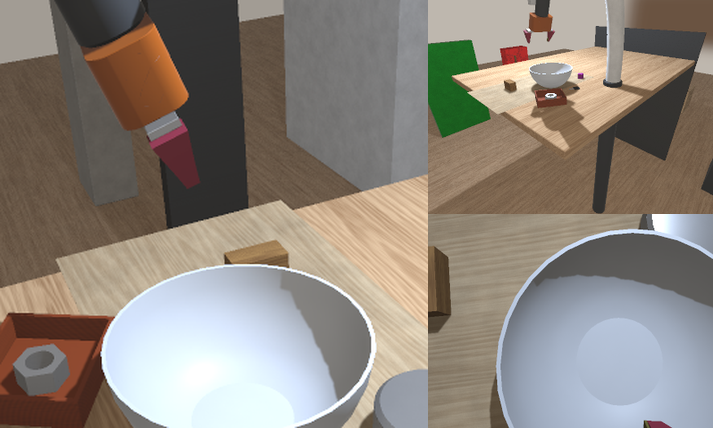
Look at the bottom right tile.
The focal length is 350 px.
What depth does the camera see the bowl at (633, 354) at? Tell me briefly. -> The bowl at (633, 354) appears at a camera distance of 0.323 metres.
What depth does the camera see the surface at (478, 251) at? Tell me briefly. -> The surface at (478, 251) appears at a camera distance of 0.333 metres.
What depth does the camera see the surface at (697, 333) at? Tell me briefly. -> The surface at (697, 333) appears at a camera distance of 0.307 metres.
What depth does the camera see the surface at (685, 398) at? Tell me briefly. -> The surface at (685, 398) appears at a camera distance of 0.309 metres.
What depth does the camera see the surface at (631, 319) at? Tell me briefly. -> The surface at (631, 319) appears at a camera distance of 0.326 metres.
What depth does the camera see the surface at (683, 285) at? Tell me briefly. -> The surface at (683, 285) appears at a camera distance of 0.295 metres.
